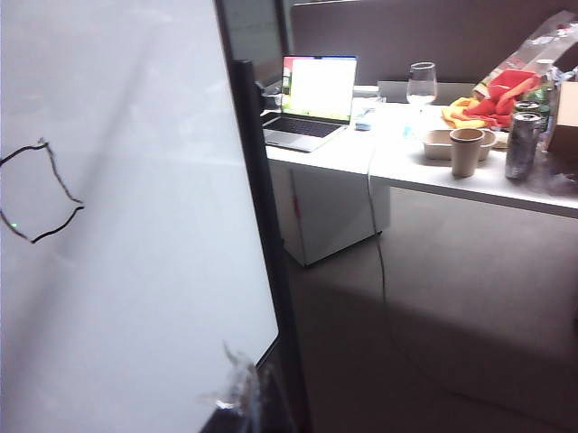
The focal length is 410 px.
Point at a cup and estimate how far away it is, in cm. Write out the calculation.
Position in the image: (466, 139)
Endpoints: (467, 128), (467, 176)
Apparent size = 176 - 128 = 48 px
Actual size ≈ 11.5 cm
Distance from the camera = focal length * actual size / apparent size = 410 * 11.5 / 48 = 98.2 cm
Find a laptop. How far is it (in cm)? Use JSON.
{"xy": [318, 83], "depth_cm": 142.8}
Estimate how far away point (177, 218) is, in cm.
48.3
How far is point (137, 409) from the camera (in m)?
0.482
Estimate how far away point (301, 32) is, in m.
1.768
